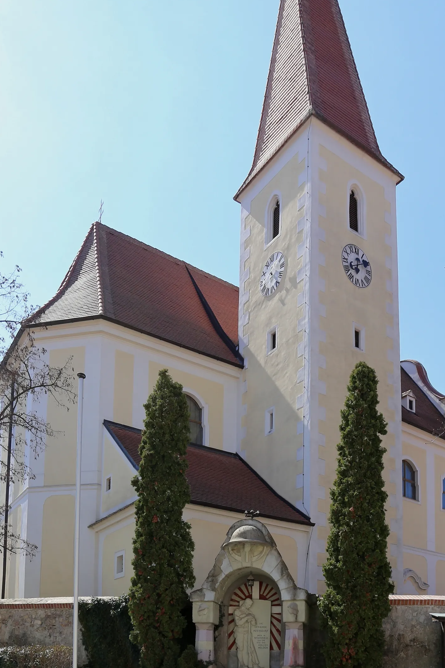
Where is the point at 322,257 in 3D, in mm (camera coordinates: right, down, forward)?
(2823, -2164, 25332)

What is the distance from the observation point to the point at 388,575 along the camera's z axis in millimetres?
15709

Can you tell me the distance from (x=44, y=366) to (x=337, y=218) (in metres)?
9.42

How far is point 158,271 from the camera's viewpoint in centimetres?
2868

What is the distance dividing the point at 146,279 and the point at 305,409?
23.5 ft

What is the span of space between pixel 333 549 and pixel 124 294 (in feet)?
39.4

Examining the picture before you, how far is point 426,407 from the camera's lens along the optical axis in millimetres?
33776

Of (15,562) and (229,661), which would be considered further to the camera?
(15,562)

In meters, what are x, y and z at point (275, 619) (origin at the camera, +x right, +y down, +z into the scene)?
(1.00, 5.37, 16.86)

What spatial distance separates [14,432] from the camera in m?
24.4

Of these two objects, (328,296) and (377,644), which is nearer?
(377,644)

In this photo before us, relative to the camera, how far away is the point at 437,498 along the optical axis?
30172 mm

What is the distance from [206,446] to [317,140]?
31.2ft

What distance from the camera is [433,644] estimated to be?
1563 cm

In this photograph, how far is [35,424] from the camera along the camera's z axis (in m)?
23.4

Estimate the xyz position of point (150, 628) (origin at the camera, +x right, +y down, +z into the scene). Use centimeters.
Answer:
(-130, 530, 1620)

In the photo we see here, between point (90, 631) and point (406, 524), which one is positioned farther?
point (406, 524)

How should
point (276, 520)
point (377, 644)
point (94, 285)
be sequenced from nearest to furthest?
1. point (377, 644)
2. point (276, 520)
3. point (94, 285)

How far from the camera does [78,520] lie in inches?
566

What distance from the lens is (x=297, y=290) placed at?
2525cm

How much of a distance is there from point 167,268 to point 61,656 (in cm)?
1515

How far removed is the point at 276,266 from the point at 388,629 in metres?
13.0

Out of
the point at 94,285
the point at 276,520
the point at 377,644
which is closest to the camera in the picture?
the point at 377,644
